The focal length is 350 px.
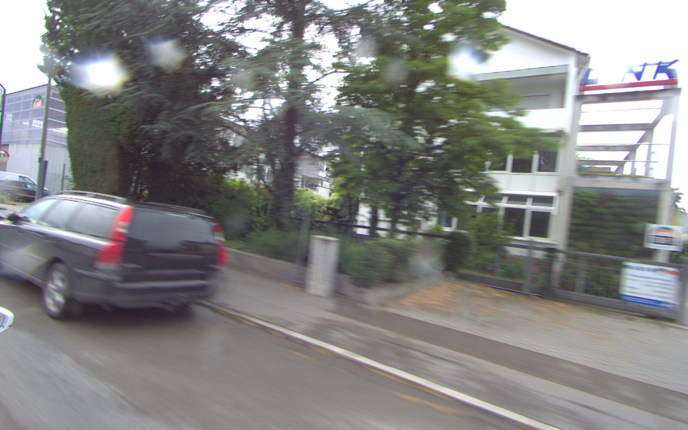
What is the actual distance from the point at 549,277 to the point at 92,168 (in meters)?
14.4

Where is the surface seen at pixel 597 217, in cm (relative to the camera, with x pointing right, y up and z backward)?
(798, 22, -1119)

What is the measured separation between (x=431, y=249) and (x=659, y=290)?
5.97m

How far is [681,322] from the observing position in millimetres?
8577

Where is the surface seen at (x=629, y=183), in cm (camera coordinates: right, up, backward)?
(872, 121, -1086)

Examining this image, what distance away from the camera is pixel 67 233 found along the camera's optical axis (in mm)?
4272

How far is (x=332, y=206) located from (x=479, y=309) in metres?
17.7

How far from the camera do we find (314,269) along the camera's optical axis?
674 cm

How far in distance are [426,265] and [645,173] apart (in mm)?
10423

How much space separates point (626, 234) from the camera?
1085 centimetres

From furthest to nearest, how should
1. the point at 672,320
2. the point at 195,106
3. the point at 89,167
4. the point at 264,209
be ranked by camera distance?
the point at 264,209, the point at 89,167, the point at 672,320, the point at 195,106

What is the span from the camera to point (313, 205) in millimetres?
22854

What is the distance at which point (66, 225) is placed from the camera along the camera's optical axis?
439cm

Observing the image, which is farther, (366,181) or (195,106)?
(366,181)

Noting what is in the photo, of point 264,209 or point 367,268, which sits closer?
point 367,268

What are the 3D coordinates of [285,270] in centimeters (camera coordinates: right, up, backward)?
(-127, -93, -747)

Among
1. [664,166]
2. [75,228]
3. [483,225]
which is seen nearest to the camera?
[75,228]

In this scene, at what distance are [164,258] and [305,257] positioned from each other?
3.44 metres

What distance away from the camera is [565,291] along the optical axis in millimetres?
10033

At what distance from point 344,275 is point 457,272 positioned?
18.1 feet

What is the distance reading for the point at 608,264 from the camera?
11.0 meters

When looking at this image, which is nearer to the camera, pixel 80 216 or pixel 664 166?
pixel 80 216

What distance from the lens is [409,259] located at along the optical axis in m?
7.38
